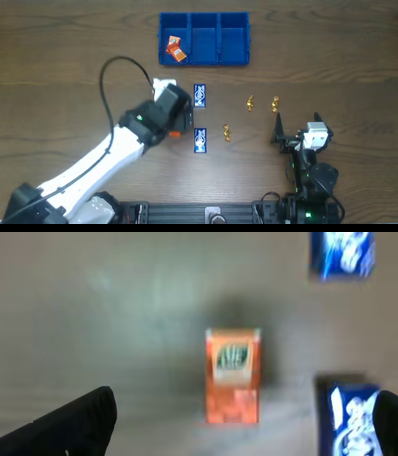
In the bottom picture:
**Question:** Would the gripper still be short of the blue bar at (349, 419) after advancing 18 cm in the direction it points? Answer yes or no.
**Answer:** No

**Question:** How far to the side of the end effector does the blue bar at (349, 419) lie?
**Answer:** It's 79 mm to the right.

